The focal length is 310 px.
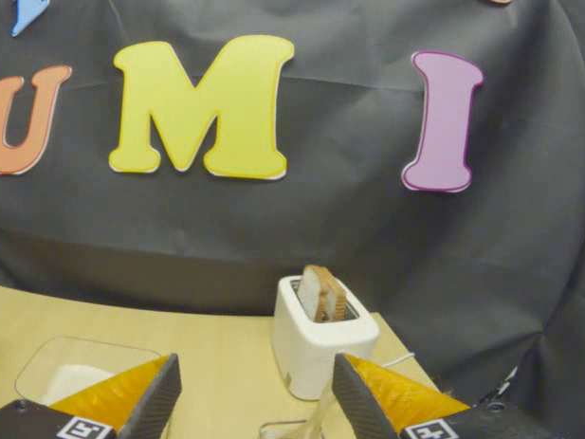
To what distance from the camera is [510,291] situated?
1.876 ft

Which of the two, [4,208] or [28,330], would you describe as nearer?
[28,330]

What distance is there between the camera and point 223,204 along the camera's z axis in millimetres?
555

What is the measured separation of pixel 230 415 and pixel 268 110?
0.56 meters

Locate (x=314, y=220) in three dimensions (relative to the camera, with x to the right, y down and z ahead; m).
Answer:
(0.040, 0.001, 0.561)

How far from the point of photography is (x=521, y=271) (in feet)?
1.84

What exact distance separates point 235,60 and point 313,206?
13.21 inches

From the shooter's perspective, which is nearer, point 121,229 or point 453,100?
point 453,100

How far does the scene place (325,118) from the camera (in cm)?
51.7

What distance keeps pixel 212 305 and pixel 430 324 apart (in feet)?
1.69

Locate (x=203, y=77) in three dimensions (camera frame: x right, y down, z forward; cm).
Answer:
(-15.2, -30.0, 50.3)

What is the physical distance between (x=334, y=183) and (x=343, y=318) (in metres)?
0.26

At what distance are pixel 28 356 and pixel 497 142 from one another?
104.2 centimetres

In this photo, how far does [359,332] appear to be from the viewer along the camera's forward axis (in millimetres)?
396

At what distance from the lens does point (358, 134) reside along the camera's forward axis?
519mm

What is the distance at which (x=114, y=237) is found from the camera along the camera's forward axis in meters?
0.57

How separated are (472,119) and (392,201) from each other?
24.9 centimetres

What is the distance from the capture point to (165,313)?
0.65 m

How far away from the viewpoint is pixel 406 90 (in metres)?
0.50

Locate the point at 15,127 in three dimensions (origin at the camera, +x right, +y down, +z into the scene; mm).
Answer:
(-667, -290, 512)
